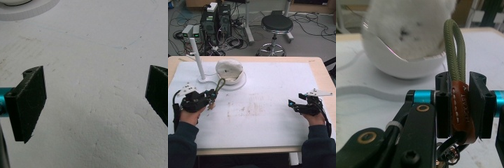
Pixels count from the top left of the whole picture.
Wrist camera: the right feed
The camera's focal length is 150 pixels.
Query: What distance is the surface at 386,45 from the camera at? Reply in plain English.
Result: The estimated depth of the surface at 386,45 from the camera is 8.0 in.
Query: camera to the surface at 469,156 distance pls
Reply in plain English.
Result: The surface at 469,156 sits 7.3 in from the camera.
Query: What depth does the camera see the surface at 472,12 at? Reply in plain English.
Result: The depth at the surface at 472,12 is 83.9 in.
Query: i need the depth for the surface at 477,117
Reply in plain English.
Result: The depth at the surface at 477,117 is 3.1 in.
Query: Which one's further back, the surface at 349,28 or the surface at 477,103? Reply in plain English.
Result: Between the surface at 349,28 and the surface at 477,103, the object deeper in the scene is the surface at 349,28.
